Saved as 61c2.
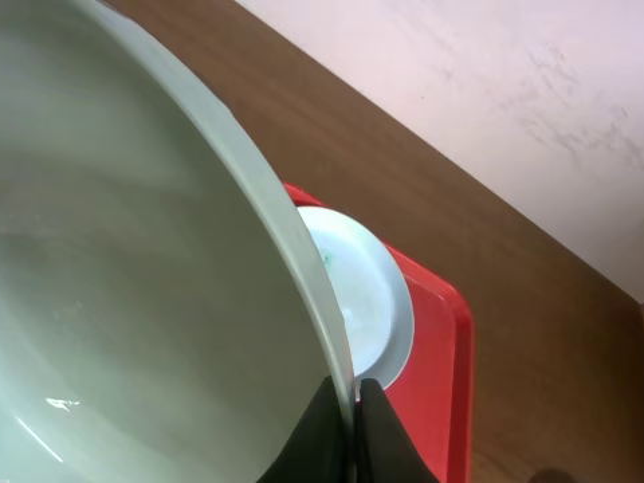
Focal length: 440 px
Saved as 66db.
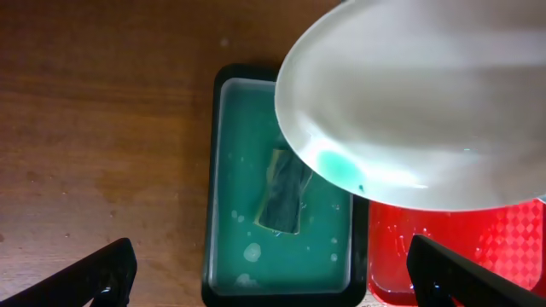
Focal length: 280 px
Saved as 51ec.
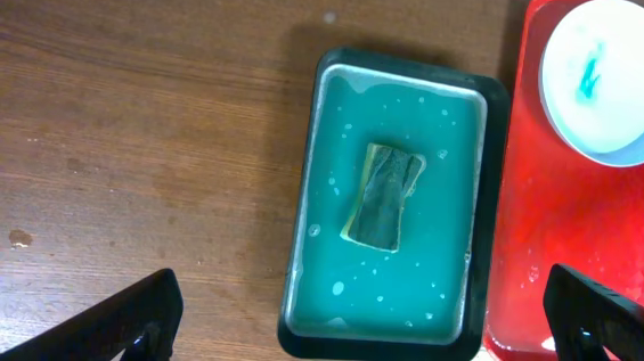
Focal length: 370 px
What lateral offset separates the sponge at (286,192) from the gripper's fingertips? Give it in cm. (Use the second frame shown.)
1.4 centimetres right.
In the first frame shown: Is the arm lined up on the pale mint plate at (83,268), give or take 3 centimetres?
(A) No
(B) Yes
A
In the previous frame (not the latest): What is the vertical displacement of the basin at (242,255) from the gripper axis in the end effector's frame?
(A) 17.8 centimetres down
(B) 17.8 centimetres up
A
